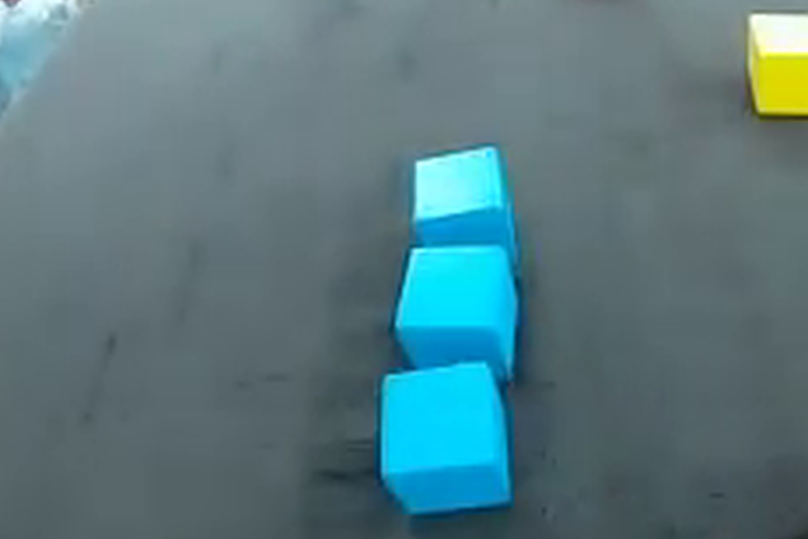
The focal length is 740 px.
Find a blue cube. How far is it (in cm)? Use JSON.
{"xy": [442, 418], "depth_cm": 19.1}
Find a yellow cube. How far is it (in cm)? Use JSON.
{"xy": [792, 61], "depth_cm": 25.3}
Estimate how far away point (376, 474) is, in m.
0.218
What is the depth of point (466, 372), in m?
0.197
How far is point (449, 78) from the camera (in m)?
0.330
